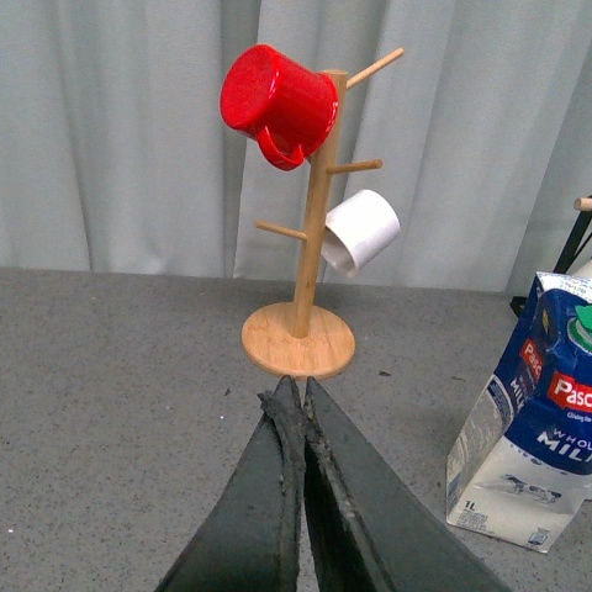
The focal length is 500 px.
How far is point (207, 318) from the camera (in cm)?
60.4
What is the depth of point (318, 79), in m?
0.39
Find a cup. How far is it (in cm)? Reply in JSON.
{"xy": [363, 225], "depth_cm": 49.2}
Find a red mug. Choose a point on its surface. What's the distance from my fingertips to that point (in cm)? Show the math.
Where the fingertips would meet: at (295, 394), depth ~ 10.2 cm
Red mug: at (280, 104), depth ~ 36.7 cm
Ahead = object depth - fingertip depth = 36.7 - 10.2 = 26.5 cm
Right of the fingertips ~ 1.6 cm
Down from the fingertips ~ -16.8 cm
Distance = sqrt(ahead**2 + right**2 + down**2) = sqrt(26.5**2 + 1.6**2 + (-16.8)**2) = 31.4 cm
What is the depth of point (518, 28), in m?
0.53
